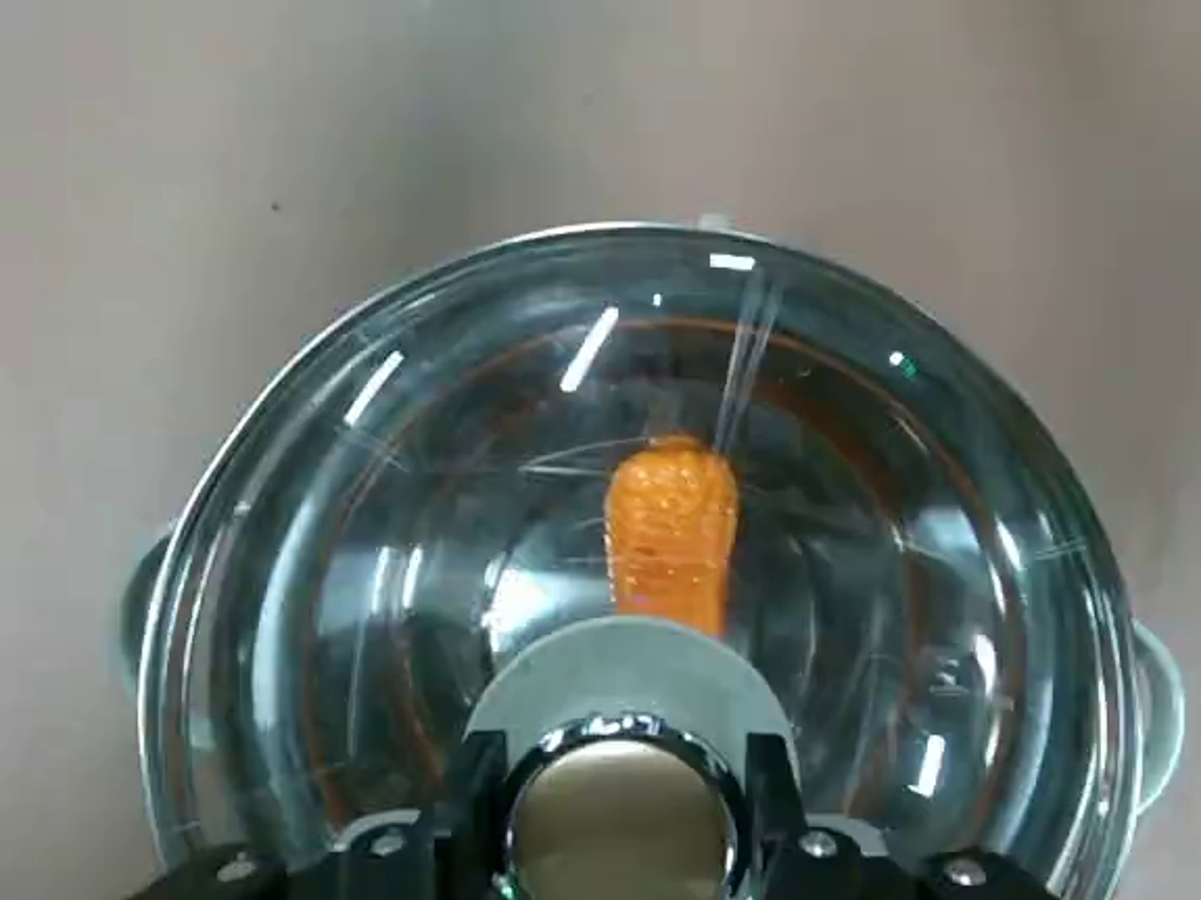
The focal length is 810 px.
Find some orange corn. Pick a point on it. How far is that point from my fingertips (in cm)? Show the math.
Where the fingertips would meet: at (629, 775), depth ≈ 15.6 cm
Orange corn: at (671, 506), depth ≈ 23.0 cm
Ahead = object depth − fingertip depth = 23.0 − 15.6 = 7.4 cm
Right of the fingertips ≈ 0.8 cm
Down from the fingertips ≈ -5.2 cm
Total distance = √(ahead² + right² + down²) = √(7.4² + 0.8² + (-5.2)²) = 9.1 cm
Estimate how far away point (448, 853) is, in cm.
11.2
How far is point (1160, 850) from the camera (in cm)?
36.5
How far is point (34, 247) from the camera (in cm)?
33.7
